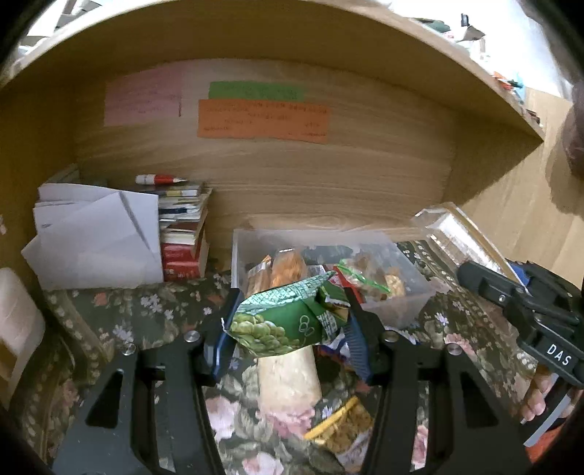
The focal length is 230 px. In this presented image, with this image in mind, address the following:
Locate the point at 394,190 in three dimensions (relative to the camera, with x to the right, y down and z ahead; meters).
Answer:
(0.205, -0.093, 0.411)

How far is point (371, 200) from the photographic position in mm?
417

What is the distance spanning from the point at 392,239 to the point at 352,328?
43.7cm

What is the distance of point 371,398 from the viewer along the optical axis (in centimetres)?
18.6

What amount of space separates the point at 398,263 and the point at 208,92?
390mm

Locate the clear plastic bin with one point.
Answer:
(402, 311)

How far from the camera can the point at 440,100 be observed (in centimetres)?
29.6

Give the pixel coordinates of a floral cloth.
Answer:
(120,311)

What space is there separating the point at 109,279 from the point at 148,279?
0.06 meters

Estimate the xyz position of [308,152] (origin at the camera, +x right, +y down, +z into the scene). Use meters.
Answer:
(0.026, -0.136, 0.346)

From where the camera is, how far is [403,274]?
0.31 metres

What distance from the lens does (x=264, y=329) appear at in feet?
0.24

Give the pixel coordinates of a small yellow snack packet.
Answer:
(339, 428)

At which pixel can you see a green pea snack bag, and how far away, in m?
[285,322], 0.077 m

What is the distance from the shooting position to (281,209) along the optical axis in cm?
39.4

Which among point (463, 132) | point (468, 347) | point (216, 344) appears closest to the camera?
point (216, 344)

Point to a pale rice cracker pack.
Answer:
(288, 376)

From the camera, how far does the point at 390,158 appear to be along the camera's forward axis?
374 millimetres

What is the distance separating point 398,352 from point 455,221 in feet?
0.35

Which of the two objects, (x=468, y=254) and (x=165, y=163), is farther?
(x=165, y=163)

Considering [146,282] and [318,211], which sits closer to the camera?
[146,282]

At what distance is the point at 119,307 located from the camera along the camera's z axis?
7.84 inches
